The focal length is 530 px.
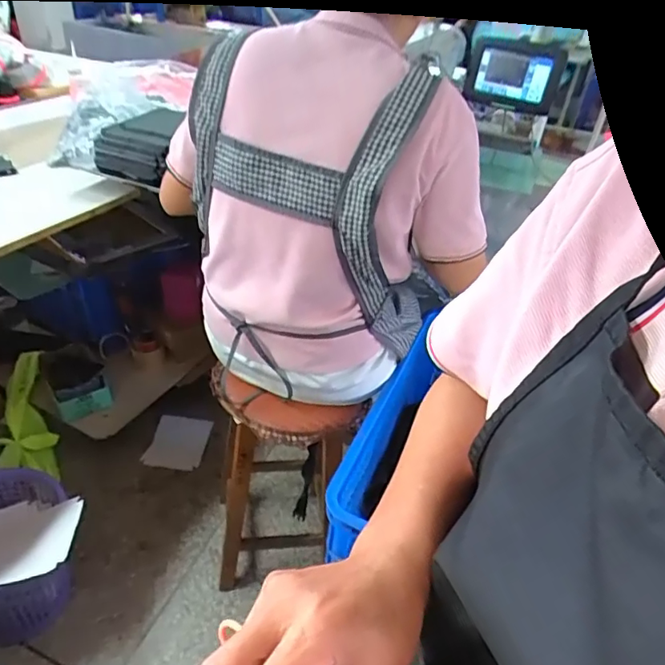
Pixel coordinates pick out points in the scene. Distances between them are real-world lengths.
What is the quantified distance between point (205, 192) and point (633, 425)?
0.701 m

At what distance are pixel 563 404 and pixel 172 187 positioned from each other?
74.1 centimetres

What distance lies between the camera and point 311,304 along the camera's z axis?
2.492 ft

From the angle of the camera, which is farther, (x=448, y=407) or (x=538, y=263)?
(x=448, y=407)

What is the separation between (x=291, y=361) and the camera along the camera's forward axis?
2.882ft

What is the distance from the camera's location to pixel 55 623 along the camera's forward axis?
4.001 ft

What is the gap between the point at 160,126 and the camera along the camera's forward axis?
118.0 centimetres

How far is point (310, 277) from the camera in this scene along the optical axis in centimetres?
73.1

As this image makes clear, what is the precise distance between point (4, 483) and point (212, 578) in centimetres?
55.0

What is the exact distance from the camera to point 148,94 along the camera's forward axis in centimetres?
129.8

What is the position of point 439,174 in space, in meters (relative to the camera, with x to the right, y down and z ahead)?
(0.137, -0.203, 0.673)

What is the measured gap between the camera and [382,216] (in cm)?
67.5

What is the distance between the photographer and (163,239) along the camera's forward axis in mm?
1570

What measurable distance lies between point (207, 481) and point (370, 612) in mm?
1465

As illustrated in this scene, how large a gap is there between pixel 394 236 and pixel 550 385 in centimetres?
49.8

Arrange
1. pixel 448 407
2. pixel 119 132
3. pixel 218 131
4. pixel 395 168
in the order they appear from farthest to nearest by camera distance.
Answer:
pixel 119 132 → pixel 218 131 → pixel 395 168 → pixel 448 407

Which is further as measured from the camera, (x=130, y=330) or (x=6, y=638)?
(x=130, y=330)

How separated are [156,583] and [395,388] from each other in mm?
822

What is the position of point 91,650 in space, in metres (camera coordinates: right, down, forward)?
(-0.544, 0.720, 1.187)

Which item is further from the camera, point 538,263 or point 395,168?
point 395,168

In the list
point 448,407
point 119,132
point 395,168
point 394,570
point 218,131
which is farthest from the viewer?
point 119,132

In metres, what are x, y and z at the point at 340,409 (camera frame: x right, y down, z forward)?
(0.015, 0.139, 0.955)

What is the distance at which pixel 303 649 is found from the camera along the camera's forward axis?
215 mm
